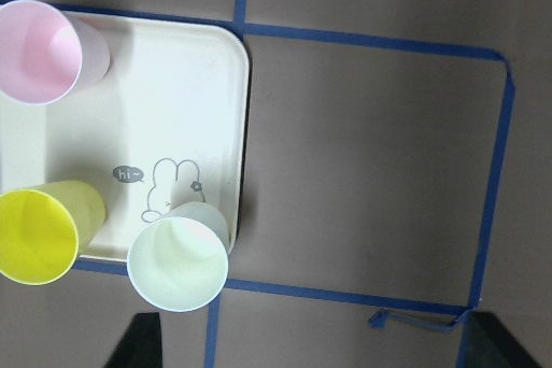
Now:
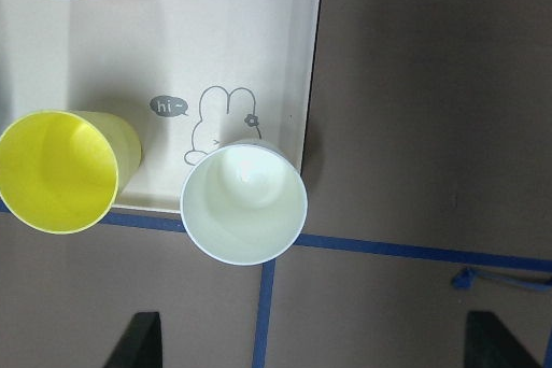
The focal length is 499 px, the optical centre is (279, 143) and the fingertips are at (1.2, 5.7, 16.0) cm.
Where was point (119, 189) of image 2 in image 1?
[84, 246]
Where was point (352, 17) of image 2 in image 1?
[276, 105]
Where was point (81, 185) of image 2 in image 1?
[52, 244]
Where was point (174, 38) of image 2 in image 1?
[131, 120]
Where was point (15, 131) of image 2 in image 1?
out of view
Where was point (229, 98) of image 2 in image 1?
[177, 168]
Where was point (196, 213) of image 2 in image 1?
[143, 268]
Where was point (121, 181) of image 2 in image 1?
[81, 243]
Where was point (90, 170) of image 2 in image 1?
[60, 232]
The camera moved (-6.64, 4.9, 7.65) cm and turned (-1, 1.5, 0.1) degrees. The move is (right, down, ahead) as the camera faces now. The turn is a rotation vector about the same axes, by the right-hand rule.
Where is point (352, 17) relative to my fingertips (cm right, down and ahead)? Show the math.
Same point in image 1: (276, 105)
Lens distortion: small
Without the rotation = (276, 105) rotated by (1, -1.5, -0.1) degrees = (263, 96)
Shift in x = 263 − 352 = -89 px
Pixels from centre = 263 − 279 = -16 px
Depth = (focal length × move right − pixels from centre × move ahead) / shift = (499 × (-6.64) − (-16) × 7.65) / (-89) = (-3313.36 − (-122.4)) / (-89) = -3190.96 / (-89) = 35.9 cm
Right of the camera = (x − centre x) × depth / focal length = (352 − 279) × 35.9 / 499 = 5.3 cm
Down from the camera = (y − centre y) × depth / focal length = (17 − 143) × 35.9 / 499 = -9.1 cm
Offset = (right, down, depth) − fingertips = (5.3, -9.1, 35.9) − (1.2, 5.7, 16.0) = (4.1, -14.8, 19.9) cm
Is that point where the fingertips would close? no
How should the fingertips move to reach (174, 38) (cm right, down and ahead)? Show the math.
Same point in image 1: (131, 120)
Lens distortion: small
Without the rotation = (131, 120) rotated by (1, -1.5, -0.1) degrees = (116, 111)
Shift in y = 111 − 38 = 73 px
Pixels from centre = 111 − 143 = -32 px
Depth = (focal length × move down − pixels from centre × move ahead) / shift = (499 × 4.9 − (-32) × 7.65) / 73 = (2445.1 − (-244.8)) / 73 = 2689.9 / 73 = 36.8 cm
Right of the camera = (x − centre x) × depth / focal length = (174 − 279) × 36.8 / 499 = -7.7 cm
Down from the camera = (y − centre y) × depth / focal length = (38 − 143) × 36.8 / 499 = -7.7 cm
Offset = (right, down, depth) − fingertips = (-7.7, -7.7, 36.8) − (1.2, 5.7, 16.0) = (-8.9, -13.4, 20.8) cm
Is that point where the fingertips would close? no
